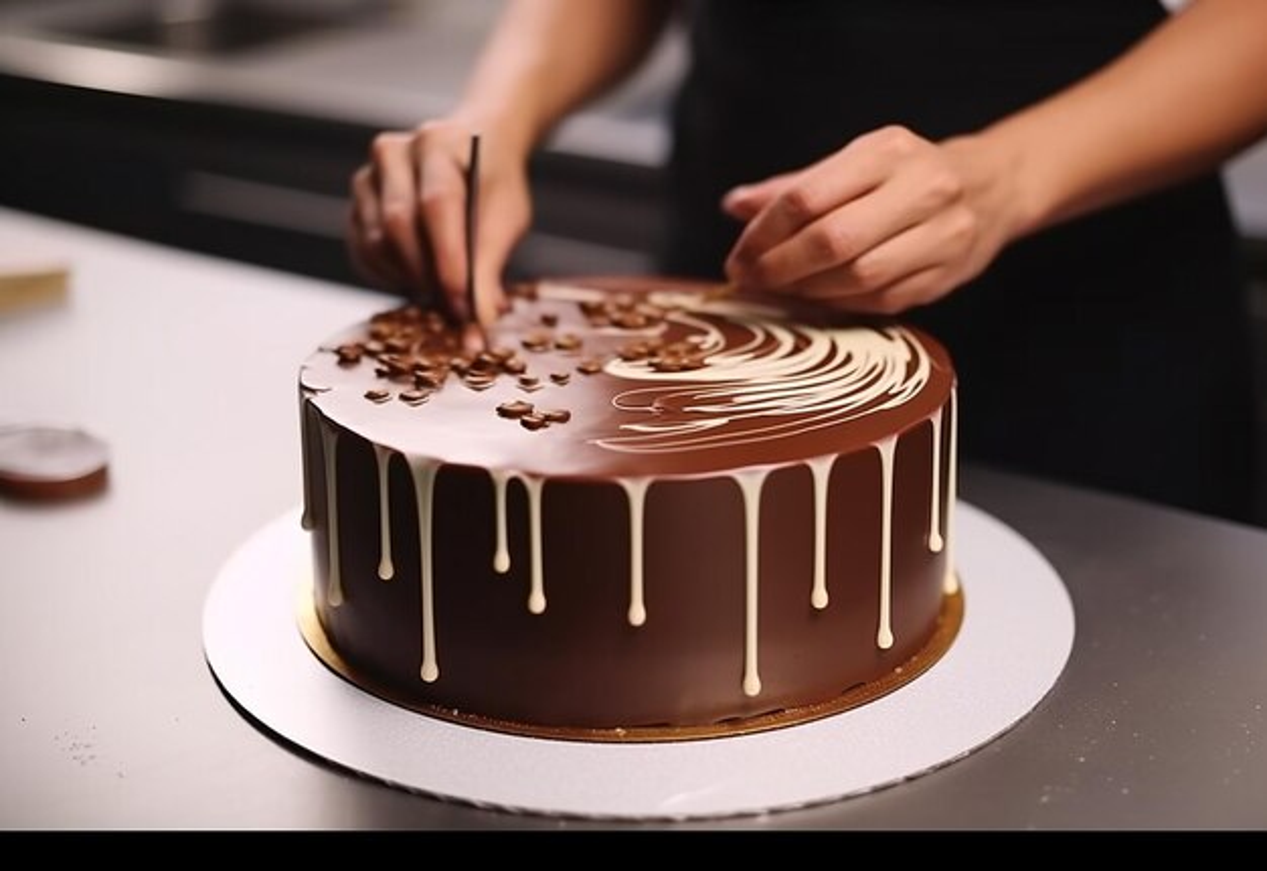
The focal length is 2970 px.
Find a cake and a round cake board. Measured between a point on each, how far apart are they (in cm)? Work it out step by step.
Cake: pixel (628, 509), depth ≈ 100.0 cm
Round cake board: pixel (670, 770), depth ≈ 99.7 cm
Offset in the image plane ≈ 8.9 cm
Depth offset = 100.0 − 99.7 = 0.3 cm
Distance = √(offset in the image plane² + depth offset²) = √(8.9² + 0.3²) = 8.9 cm
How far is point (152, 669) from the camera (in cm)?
106.7
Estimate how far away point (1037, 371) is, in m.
1.367
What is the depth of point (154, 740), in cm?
101.7
